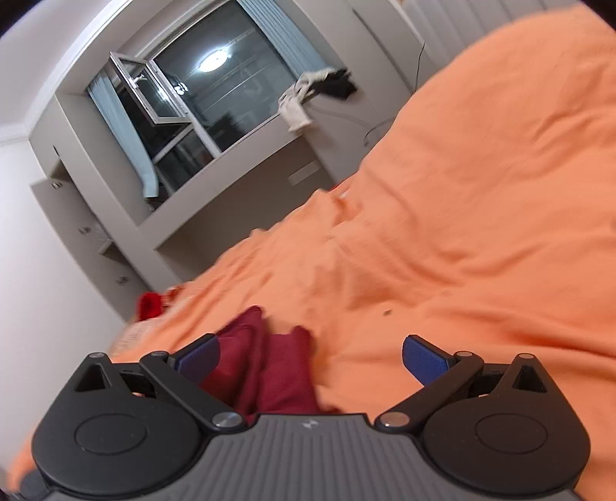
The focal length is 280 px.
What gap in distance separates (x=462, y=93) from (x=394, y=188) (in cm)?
16.3

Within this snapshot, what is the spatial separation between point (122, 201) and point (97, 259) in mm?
574

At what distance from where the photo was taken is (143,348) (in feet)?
2.084

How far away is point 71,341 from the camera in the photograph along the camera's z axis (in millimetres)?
1411

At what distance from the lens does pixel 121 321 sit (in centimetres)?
191.4

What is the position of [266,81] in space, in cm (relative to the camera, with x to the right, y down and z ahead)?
(-41.4, -169.5, 219.7)

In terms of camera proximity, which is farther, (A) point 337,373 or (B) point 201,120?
(B) point 201,120

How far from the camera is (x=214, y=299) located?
0.591m

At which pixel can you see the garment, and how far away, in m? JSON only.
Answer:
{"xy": [269, 365], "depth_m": 0.271}

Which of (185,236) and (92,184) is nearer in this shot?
(92,184)

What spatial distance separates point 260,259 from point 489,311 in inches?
20.67

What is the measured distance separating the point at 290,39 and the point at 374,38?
73.3cm

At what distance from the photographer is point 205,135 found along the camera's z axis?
2208 millimetres

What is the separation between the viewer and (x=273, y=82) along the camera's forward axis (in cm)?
220.1

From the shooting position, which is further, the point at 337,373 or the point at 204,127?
the point at 204,127

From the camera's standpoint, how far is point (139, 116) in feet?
6.664

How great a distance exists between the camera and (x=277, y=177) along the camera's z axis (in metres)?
2.250

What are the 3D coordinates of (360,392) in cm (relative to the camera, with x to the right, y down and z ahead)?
(3.5, 9.0, 19.0)
